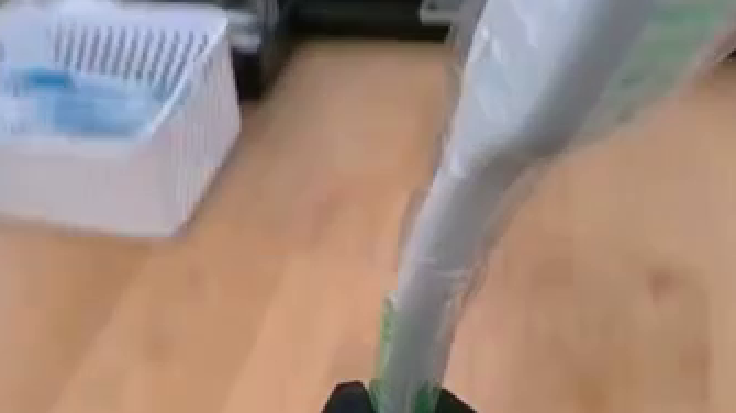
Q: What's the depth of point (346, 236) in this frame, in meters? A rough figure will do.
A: 0.44 meters
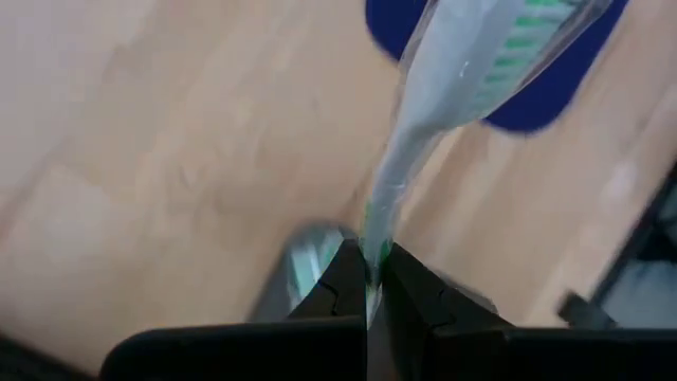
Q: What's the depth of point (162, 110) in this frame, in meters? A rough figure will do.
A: 0.24 meters
